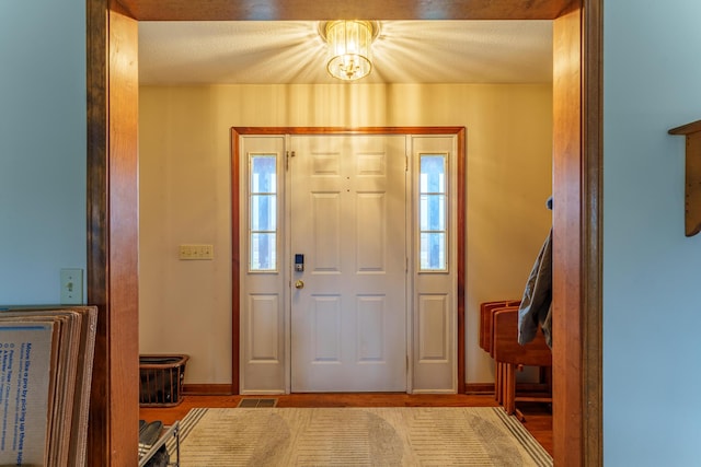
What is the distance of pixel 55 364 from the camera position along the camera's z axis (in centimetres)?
86

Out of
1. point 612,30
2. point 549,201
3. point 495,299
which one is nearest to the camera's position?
point 612,30

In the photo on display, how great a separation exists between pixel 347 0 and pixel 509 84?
7.02ft

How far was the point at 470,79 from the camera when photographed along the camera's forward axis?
259 cm

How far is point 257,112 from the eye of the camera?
2.68 meters

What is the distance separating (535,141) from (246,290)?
8.50ft

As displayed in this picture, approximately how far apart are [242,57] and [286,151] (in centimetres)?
71

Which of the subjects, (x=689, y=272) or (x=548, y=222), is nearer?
(x=689, y=272)

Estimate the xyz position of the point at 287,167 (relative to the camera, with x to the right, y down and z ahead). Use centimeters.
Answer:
(-50, -52, 267)

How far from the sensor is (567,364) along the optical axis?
3.37ft

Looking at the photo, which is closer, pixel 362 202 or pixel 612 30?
pixel 612 30

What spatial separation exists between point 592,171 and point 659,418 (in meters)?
0.74

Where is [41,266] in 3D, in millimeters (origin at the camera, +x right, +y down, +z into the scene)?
(-917, 97, 998)

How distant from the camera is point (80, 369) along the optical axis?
3.00 ft

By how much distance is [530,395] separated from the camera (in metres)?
2.53

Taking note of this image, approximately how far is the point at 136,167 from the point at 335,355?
6.78 ft

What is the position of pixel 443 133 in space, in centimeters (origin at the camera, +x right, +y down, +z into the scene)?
(74, -79, 268)

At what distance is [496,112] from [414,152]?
2.39 feet

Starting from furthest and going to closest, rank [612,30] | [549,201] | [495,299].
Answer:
[495,299], [549,201], [612,30]

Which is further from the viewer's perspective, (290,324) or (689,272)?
(290,324)

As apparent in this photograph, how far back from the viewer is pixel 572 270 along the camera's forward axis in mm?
1021

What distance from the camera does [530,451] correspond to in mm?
1999

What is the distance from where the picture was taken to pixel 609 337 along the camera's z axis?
0.97 m
